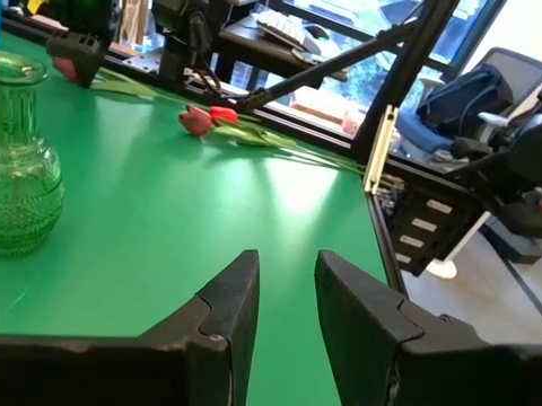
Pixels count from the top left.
Determine the lateral and vertical displacement of the end effector required to align it with the green vase in the gripper frame. A rough figure will do.
left: 0.17 m, then up: 0.00 m
How far must you still advance to be level with the green vase? A rough figure will do.
0.13 m
